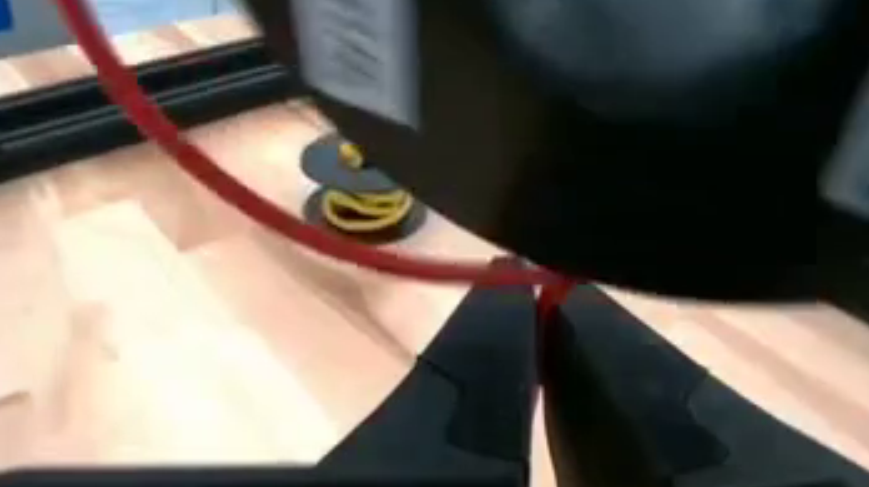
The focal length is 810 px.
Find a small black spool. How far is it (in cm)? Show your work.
Location: (360, 206)
Edge pixels: (302, 159), (397, 240)
Size in pixels = sqrt((397 - 302)**2 + (240 - 159)**2) = 125 px
True size ~ 6.5 cm
Depth = focal length * true size / size in pixels = 810 * 6.5 / 125 = 42.1 cm
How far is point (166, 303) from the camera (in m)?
0.374
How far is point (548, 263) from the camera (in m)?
0.076
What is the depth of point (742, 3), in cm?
6.2
